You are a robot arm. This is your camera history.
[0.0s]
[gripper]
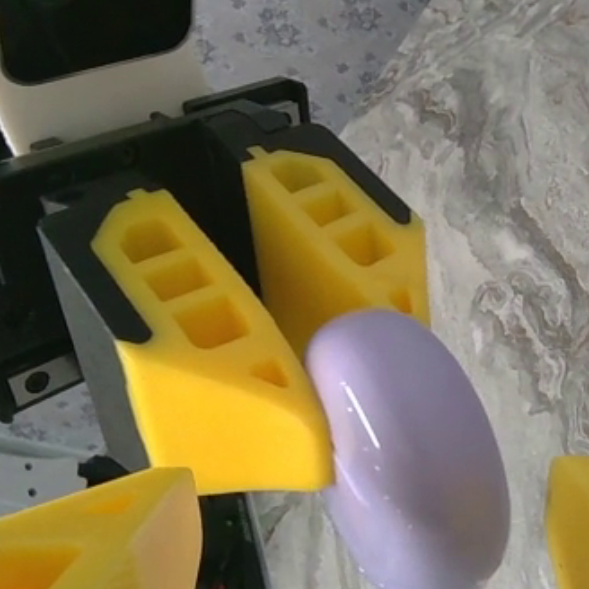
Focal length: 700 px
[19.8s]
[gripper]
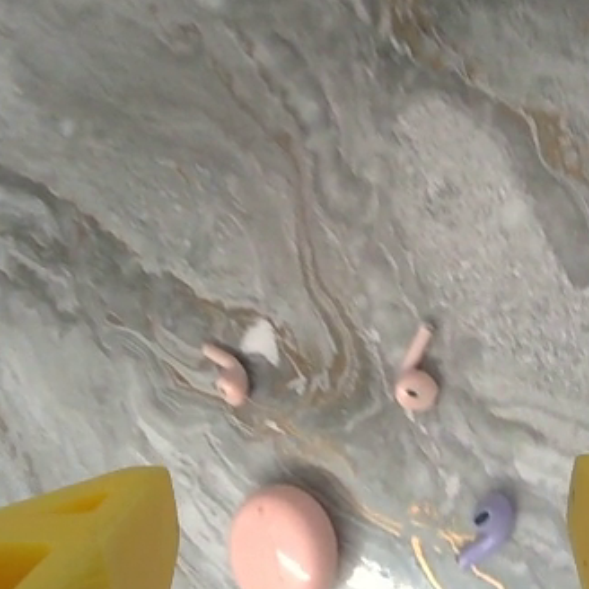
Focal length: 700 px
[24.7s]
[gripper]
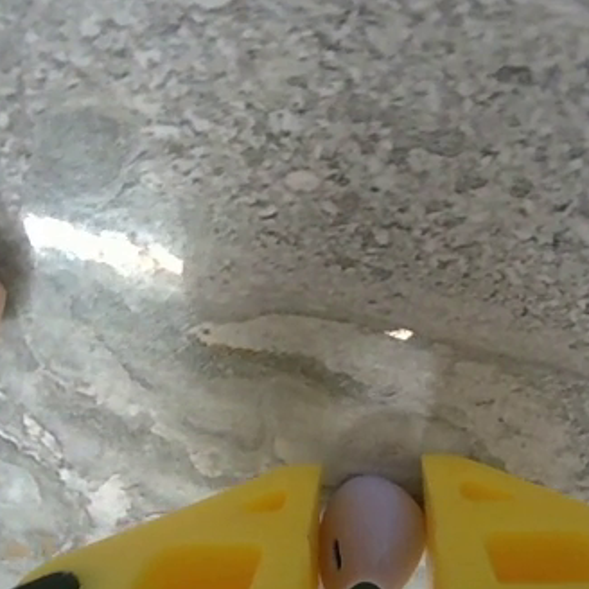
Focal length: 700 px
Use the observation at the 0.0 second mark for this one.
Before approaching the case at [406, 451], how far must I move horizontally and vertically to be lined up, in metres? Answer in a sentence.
Pointing the fingers straight at the case at [406, 451] calls for a shift of 0.005m to the right and 0.001m up.
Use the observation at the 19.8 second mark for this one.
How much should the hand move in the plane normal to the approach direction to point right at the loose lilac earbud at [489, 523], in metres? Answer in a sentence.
Pointing the fingers straight at the loose lilac earbud at [489, 523] calls for a shift of 0.043m to the right and 0.130m down.
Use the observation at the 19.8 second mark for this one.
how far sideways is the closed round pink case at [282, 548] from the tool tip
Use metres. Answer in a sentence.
Compared with the fingertips, the closed round pink case at [282, 548] sits off to the side by 0.034m to the left.
